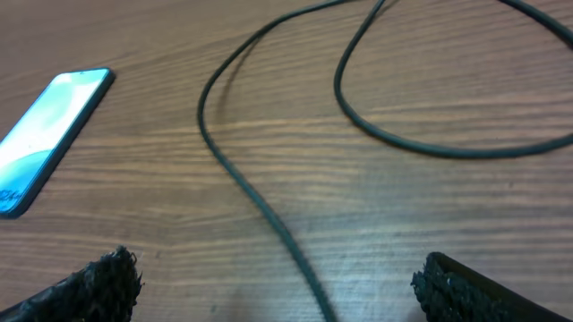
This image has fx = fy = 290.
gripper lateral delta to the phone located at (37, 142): left: 215 millimetres
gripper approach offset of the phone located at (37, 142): 159 millimetres
